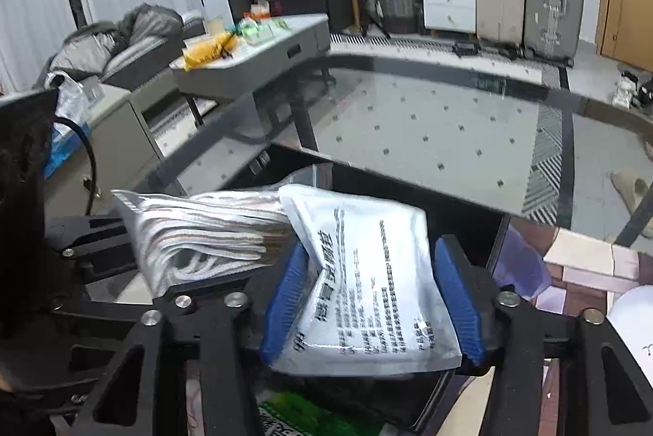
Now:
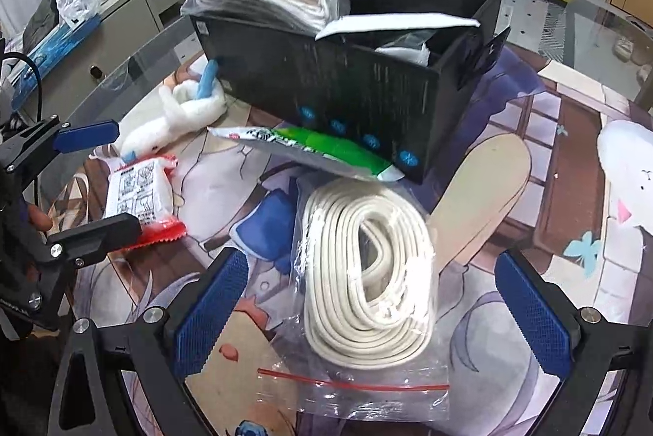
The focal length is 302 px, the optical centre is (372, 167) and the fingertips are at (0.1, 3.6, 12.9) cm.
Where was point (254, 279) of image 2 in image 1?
out of view
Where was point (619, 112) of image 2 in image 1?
[628, 280]
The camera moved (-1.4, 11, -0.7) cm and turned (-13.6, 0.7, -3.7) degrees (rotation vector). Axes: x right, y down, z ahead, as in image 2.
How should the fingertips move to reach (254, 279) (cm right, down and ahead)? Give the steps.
In image 1: out of view, so can't triangulate
Depth by eye ≈ 13.2 cm
Right of the camera ≈ -5.7 cm
Down from the camera ≈ 5.5 cm
Offset = (right, down, depth) - fingertips = (-5.7, 5.5, 13.2) - (0.1, 3.6, 12.9) = (-5.8, 1.9, 0.3) cm
Would closing now pinch that exact spot? no
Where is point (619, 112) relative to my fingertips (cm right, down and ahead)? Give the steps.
In image 1: (628, 280)
Lens distortion: too large to triangulate
Depth by eye ≈ 19.1 cm
Right of the camera ≈ 21.4 cm
Down from the camera ≈ -4.7 cm
Offset = (right, down, depth) - fingertips = (21.4, -4.7, 19.1) - (0.1, 3.6, 12.9) = (21.3, -8.3, 6.2) cm
Would closing now pinch that exact spot? no
